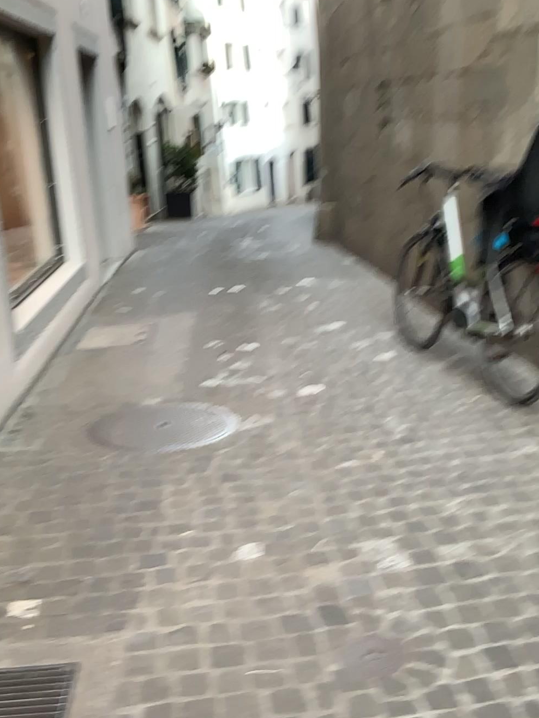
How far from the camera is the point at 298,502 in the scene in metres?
3.30

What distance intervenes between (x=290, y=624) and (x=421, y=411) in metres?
1.77

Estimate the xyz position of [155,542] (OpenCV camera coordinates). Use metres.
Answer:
(-0.40, 0.65, 3.07)

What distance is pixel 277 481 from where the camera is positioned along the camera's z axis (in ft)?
11.5

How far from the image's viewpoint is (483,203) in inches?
160

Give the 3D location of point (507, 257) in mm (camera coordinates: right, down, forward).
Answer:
(1100, -473, 4016)

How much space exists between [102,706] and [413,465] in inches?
66.7

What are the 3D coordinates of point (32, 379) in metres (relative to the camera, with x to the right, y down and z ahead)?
(-1.30, 0.11, 4.79)

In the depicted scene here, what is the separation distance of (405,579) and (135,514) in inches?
43.5

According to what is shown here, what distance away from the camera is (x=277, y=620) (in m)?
2.56

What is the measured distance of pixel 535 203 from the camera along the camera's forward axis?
149 inches

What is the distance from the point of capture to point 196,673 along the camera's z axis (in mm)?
2349

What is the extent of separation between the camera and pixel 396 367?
4809mm

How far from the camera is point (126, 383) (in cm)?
484

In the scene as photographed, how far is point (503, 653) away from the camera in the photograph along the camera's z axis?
2.31 m
